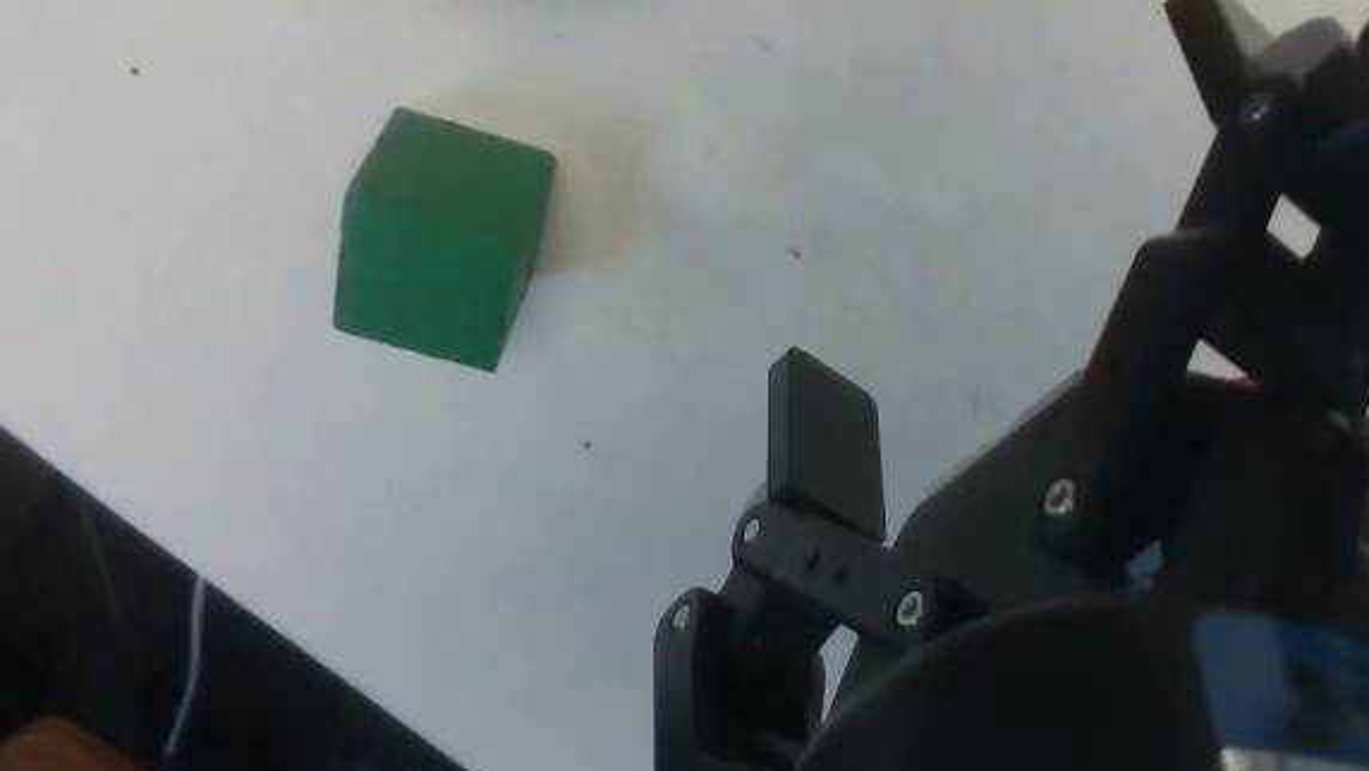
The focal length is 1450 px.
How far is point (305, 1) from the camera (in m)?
0.416
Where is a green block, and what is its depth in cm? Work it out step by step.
Position in the image: (443, 214)
Opposite edges: (406, 349), (468, 130)
Size in the image = √((468 − 406)² + (349 − 130)²) = 228 px
Real size ≈ 6.7 cm
Depth = focal length × real size ÷ size in the image = 1450 × 6.7 ÷ 228 = 42.6 cm
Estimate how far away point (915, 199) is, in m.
0.436
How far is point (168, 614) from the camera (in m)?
1.206
